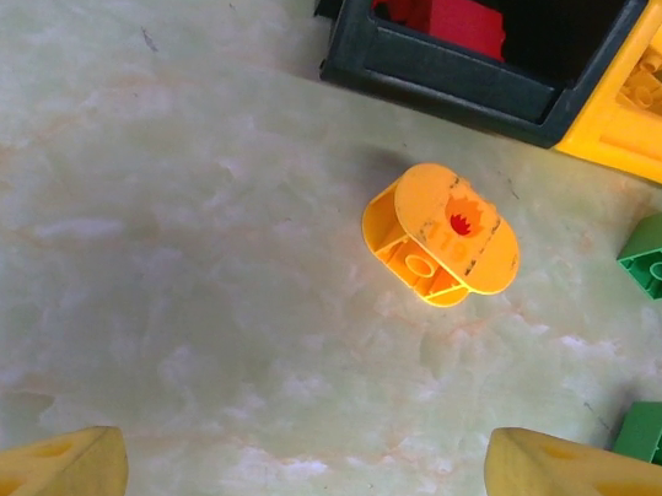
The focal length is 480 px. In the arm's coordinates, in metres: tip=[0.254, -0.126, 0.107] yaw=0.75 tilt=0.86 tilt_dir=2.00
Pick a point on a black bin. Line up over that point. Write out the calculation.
Black bin: pixel (435, 75)
Going straight down, the gripper lands at: (219, 418)
Error right in the image ≈ 0.074 m
Error up in the image ≈ 0.139 m
Image right, in the arm's axes = (cos(yaw), sin(yaw)) = (cos(0.75), sin(0.75)) = (0.732, 0.682)
Image up, in the arm's axes = (-sin(yaw), cos(yaw)) = (-0.682, 0.732)
Move = error right × image right + error up × image up = 0.074 × (0.732, 0.682) + 0.139 × (-0.682, 0.732) = (-0.041, 0.152) m
New position = tip + move = (0.254, -0.126) + (-0.041, 0.152) = (0.213, 0.026) m
Distance to move = √((-0.041)² + 0.152²) = 0.157 m
Lined up before moving (within 0.02 m)? 0.157 ≥ 0.02, so no
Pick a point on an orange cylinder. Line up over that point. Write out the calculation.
Orange cylinder: pixel (441, 235)
Going straight down, the gripper lands at: (219, 418)
Error right in the image ≈ 0.077 m
Error up in the image ≈ 0.071 m
Image right, in the arm's axes = (cos(yaw), sin(yaw)) = (cos(0.75), sin(0.75)) = (0.732, 0.682)
Image up, in the arm's axes = (-sin(yaw), cos(yaw)) = (-0.682, 0.732)
Move = error right × image right + error up × image up = 0.077 × (0.732, 0.682) + 0.071 × (-0.682, 0.732) = (0.008, 0.104) m
New position = tip + move = (0.254, -0.126) + (0.008, 0.104) = (0.262, -0.022) m
Distance to move = √(0.008² + 0.104²) = 0.104 m
Lined up before moving (within 0.02 m)? 0.104 ≥ 0.02, so no
